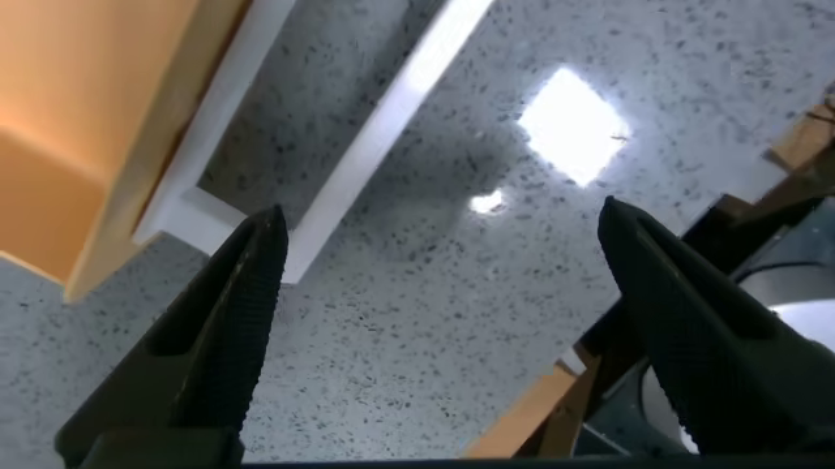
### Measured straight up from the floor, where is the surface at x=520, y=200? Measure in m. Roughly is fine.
0.00m

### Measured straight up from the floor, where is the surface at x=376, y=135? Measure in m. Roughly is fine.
0.03m

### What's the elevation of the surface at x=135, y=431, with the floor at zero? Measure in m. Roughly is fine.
0.13m

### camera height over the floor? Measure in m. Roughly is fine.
0.18m

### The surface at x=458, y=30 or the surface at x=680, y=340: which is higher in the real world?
the surface at x=680, y=340

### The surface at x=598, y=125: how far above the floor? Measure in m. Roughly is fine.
0.00m

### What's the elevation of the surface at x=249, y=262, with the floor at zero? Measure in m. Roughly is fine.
0.09m

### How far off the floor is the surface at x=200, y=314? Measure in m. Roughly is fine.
0.11m

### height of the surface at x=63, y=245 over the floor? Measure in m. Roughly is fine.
0.05m

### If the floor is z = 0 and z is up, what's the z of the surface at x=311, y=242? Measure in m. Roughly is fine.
0.03m

